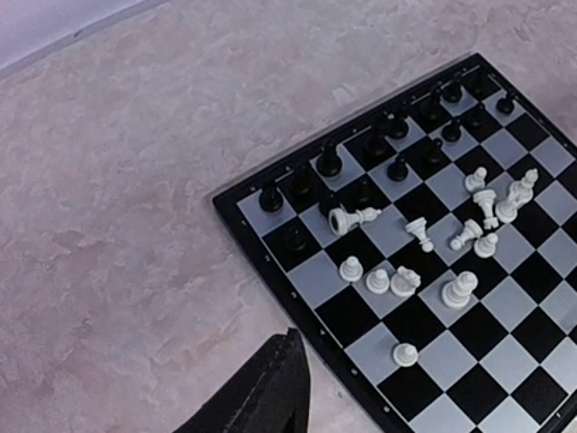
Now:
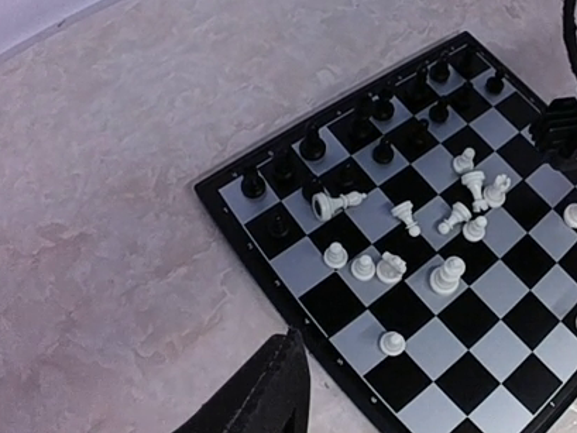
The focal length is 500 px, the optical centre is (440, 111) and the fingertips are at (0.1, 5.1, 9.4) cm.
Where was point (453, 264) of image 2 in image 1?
[465, 278]
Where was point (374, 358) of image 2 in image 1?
[387, 369]
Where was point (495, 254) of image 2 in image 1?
[505, 270]
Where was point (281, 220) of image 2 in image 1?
[298, 234]
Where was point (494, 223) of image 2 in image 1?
[504, 240]
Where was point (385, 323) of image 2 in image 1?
[399, 335]
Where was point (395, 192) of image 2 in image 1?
[409, 209]
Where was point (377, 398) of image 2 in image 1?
[390, 407]
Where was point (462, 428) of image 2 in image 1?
out of view
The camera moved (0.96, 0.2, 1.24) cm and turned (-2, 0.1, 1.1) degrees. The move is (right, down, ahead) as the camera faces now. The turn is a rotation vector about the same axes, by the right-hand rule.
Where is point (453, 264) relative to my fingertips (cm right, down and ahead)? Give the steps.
In image 1: (465, 278)
Lens distortion: small
Corrected for the turn = (465, 278) rotated by (2, -0.1, -1.1) degrees = (467, 258)
Disparity in x = 467 - 453 = 14 px
Pixels from centre = 467 - 440 = 27 px
Depth = (focal length * move right - pixels from centre * move ahead) / disparity = (500 * 0.96 - 27 * 1.24) / 14 = (480 - 33.48) / 14 = 446.52 / 14 = 31.9 cm
Right of the camera ≈ 0.9 cm
Down from the camera ≈ 10.1 cm
Offset = (right, down, depth) - fingertips = (0.9, 10.1, 31.9) - (0.1, 5.1, 9.4) = (0.8, 5.0, 22.5) cm
Between the fingers? no
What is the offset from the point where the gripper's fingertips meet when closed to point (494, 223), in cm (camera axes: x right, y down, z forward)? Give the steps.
In image 1: (504, 240)
Lens distortion: small
Corrected for the turn = (504, 240) rotated by (2, -0.1, -1.1) degrees = (505, 220)
Disparity in x = 505 - 494 = 11 px
Pixels from centre = 505 - 440 = 65 px
Depth = (focal length * move right - pixels from centre * move ahead) / disparity = (500 * 0.96 - 65 * 1.24) / 11 = (480 - 80.6) / 11 = 399.4 / 11 = 36.3 cm
Right of the camera ≈ 4.0 cm
Down from the camera ≈ 8.3 cm
Offset = (right, down, depth) - fingertips = (4.0, 8.3, 36.3) - (0.1, 5.1, 9.4) = (3.9, 3.2, 26.9) cm
Between the fingers? no
